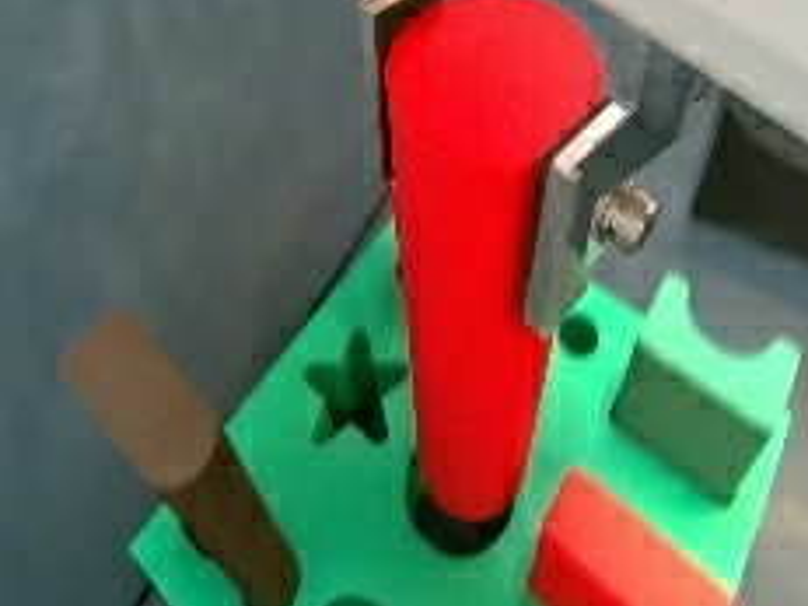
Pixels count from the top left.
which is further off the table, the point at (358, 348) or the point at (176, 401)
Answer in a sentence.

It's the point at (176, 401).

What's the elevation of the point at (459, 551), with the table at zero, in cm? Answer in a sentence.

It's 3.9 centimeters up.

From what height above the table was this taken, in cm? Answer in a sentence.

The camera is at 29.4 centimeters.

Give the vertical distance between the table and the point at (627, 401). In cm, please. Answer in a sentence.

It's 6.8 centimeters up.

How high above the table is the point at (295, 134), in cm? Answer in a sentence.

It's 5.9 centimeters up.

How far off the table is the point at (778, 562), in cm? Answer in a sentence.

It's 0.0 centimeters up.

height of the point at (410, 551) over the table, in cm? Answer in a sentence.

It's 5.1 centimeters up.

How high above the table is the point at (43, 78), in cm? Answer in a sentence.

Its height is 13.5 centimeters.

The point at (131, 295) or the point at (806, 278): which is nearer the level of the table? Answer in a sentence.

The point at (806, 278) is lower.

